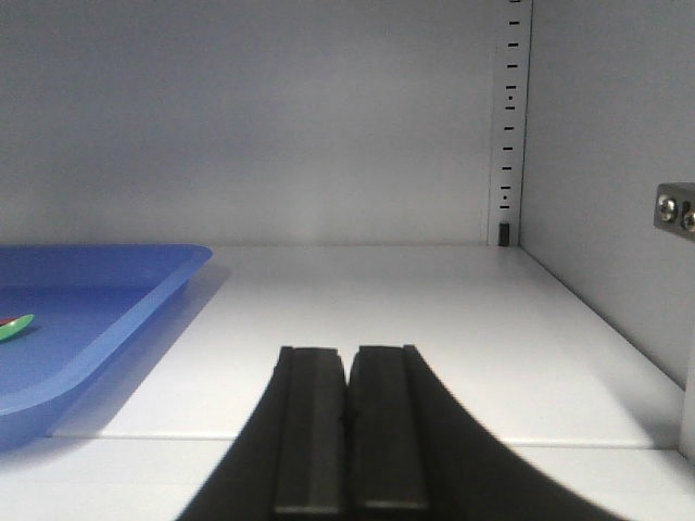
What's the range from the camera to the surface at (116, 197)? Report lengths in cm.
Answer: 57.1 centimetres
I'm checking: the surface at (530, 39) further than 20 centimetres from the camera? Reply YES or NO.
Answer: YES
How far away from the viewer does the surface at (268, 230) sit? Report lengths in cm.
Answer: 57.0 centimetres
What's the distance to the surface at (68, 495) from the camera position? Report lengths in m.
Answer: 0.184 metres
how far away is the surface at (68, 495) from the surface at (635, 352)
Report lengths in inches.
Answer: 10.6 inches
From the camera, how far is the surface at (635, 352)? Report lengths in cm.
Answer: 28.6 centimetres
